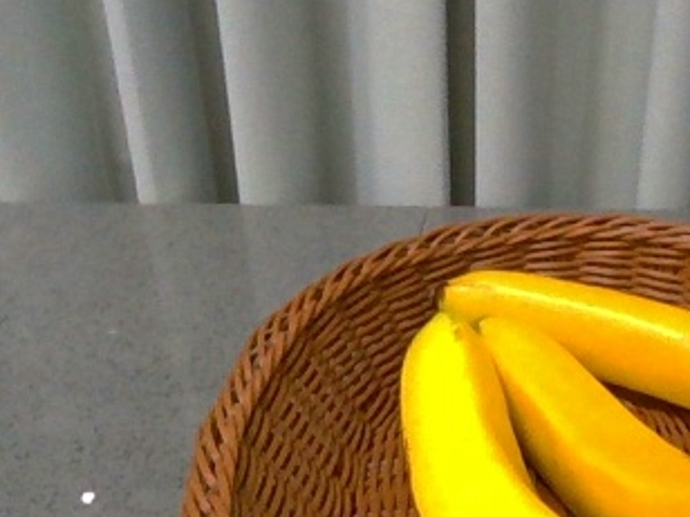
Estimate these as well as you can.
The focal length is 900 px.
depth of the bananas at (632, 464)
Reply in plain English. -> The camera sees the bananas at (632, 464) at a depth of 28.7 cm.
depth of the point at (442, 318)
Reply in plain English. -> The camera sees the point at (442, 318) at a depth of 35.5 cm.
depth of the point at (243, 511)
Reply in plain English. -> The camera sees the point at (243, 511) at a depth of 26.6 cm.
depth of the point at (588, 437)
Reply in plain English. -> The camera sees the point at (588, 437) at a depth of 30.5 cm.
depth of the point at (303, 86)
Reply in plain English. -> The camera sees the point at (303, 86) at a depth of 65.7 cm.
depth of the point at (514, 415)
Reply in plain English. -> The camera sees the point at (514, 415) at a depth of 33.1 cm.
